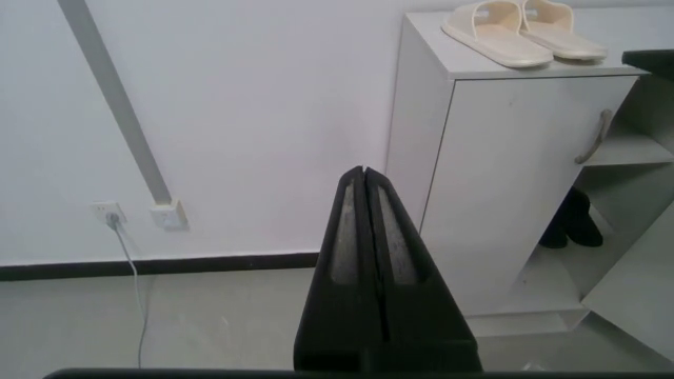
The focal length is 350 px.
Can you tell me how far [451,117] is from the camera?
34.5 centimetres

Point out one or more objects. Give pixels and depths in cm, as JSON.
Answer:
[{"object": "shelf", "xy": [631, 153], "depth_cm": 48.5}]

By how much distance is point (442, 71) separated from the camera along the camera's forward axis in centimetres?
33.1

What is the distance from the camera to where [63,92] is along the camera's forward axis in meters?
0.515

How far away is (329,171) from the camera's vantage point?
64.4 cm

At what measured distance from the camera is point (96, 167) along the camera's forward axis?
605mm

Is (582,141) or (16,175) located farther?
(16,175)

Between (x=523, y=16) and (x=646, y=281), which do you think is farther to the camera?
(x=646, y=281)

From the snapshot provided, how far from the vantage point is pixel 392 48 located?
0.510 metres

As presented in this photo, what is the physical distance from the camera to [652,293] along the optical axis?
1.743 feet

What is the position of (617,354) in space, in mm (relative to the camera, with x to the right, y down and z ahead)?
(615, 345, 729)

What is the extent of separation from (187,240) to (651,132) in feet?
2.785

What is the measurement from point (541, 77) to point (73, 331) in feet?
3.064

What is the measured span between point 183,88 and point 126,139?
0.135 meters

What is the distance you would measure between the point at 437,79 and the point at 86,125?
1.790 feet

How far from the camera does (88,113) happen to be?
0.539 meters

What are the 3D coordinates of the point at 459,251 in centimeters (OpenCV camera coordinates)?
(18.6, 8.4, 50.6)

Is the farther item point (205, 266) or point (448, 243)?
point (205, 266)
